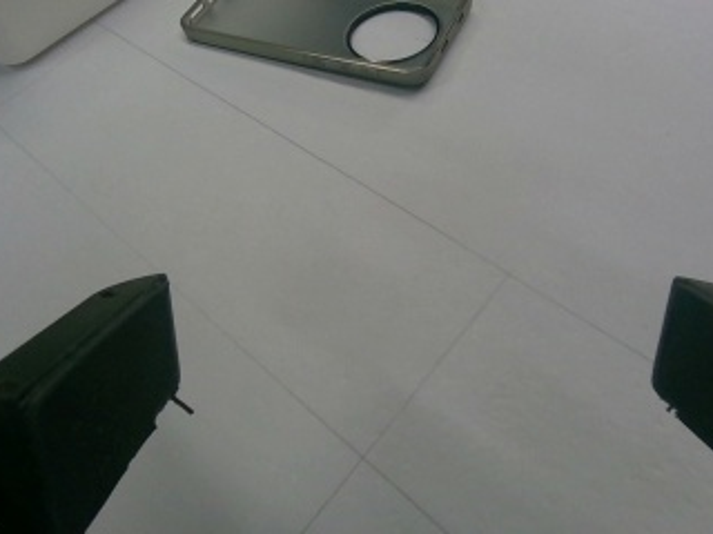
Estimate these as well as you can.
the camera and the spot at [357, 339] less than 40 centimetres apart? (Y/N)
Y
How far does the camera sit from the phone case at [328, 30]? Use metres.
About 0.290 metres
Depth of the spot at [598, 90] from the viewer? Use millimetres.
About 239 millimetres
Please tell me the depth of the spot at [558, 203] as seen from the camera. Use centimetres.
About 21.2 centimetres
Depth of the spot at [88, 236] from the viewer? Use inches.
About 9.5 inches
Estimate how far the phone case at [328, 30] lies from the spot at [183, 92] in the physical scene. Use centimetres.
About 9.3 centimetres
